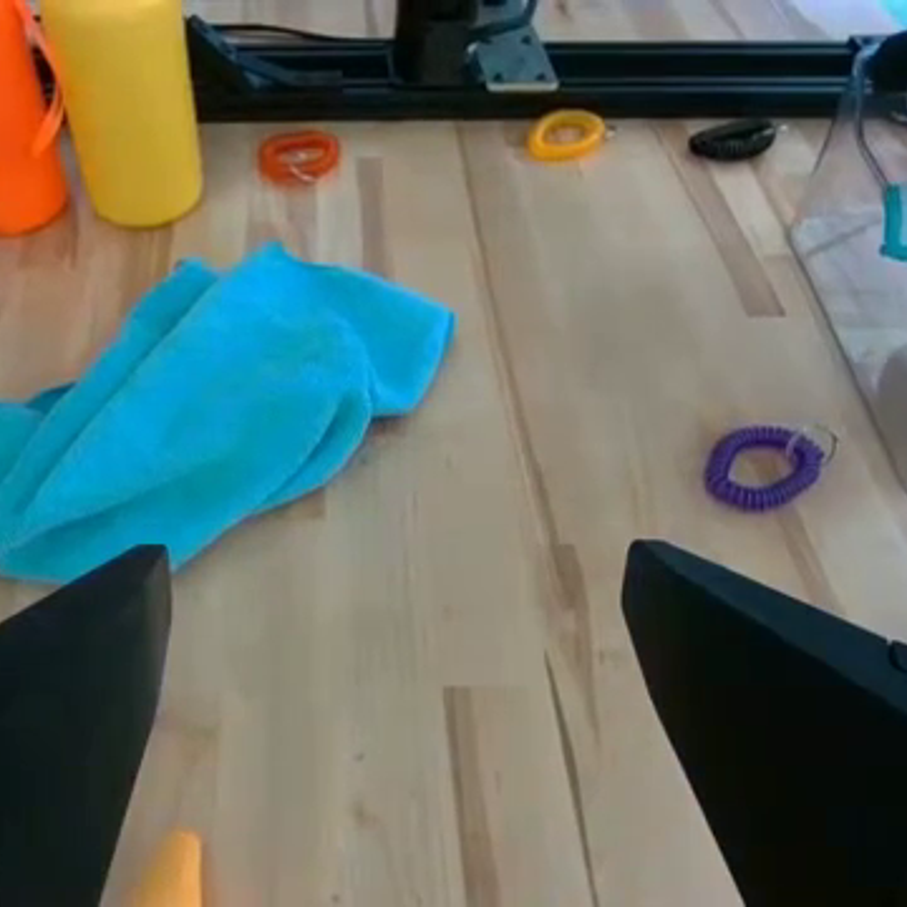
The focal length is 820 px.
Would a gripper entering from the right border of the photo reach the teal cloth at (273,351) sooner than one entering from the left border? no
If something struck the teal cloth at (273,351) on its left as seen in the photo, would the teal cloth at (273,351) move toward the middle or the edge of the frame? the middle
